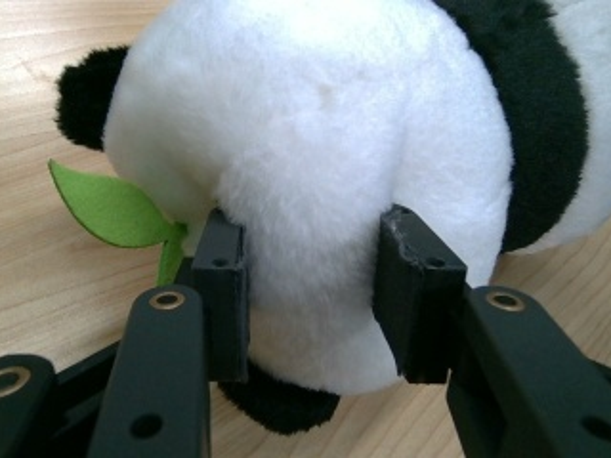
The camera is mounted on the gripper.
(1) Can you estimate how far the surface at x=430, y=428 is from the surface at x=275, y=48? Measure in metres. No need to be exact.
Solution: ~0.16 metres
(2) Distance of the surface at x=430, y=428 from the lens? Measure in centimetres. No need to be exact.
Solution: ~17 centimetres
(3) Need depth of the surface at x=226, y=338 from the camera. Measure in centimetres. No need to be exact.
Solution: ~8 centimetres
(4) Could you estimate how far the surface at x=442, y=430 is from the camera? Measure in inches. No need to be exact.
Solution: ~7 inches
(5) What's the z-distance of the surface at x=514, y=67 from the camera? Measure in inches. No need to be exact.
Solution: ~5 inches
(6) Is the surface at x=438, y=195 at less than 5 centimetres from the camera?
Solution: no
